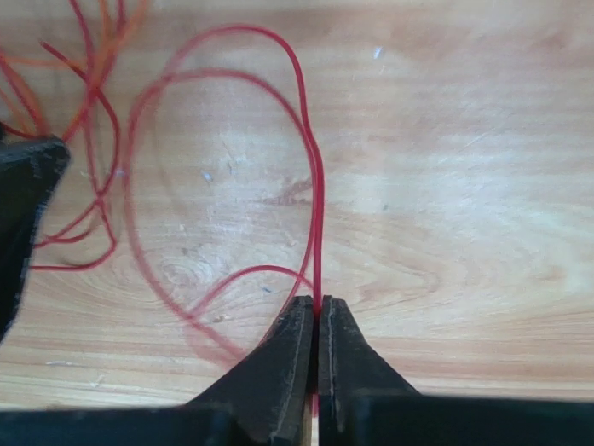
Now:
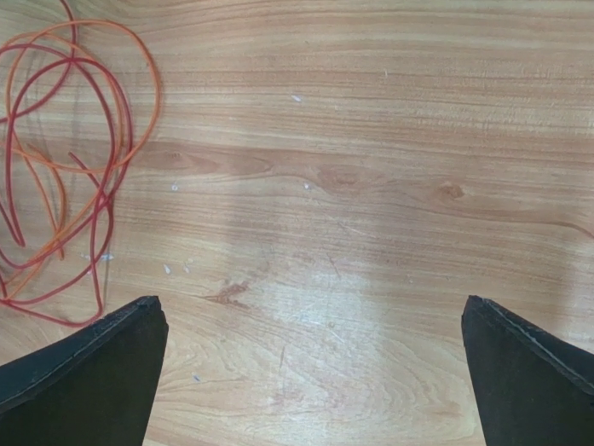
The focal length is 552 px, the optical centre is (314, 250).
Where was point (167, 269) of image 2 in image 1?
[206, 175]
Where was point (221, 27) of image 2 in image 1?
out of view
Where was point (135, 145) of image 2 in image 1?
[129, 20]
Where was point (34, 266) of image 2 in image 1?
hidden
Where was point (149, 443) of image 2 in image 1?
[222, 364]
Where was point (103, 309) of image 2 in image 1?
[130, 233]
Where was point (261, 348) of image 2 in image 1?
[341, 246]
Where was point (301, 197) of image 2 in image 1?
[371, 66]
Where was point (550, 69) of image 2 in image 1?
out of view
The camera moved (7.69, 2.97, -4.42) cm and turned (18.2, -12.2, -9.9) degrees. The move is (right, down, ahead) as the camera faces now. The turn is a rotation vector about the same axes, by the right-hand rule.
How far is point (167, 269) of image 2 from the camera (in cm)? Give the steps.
Same point in image 1: (206, 175)
Lens distortion: small
Corrected for the turn = (206, 175) rotated by (-18.2, 12.2, 9.9) degrees = (324, 344)
Shift in x = 324 - 167 = 157 px
Pixels from centre = 324 - 314 = 10 px
Depth = (focal length × move right - pixels from centre × move ahead) / shift = (552 × 7.69 - 10 × (-4.42)) / 157 = (4244.88 - (-44.2)) / 157 = 4289.08 / 157 = 27.3 cm
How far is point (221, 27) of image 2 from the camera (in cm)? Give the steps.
Same point in image 1: out of view, so can't triangulate
Depth ≈ 26.3 cm
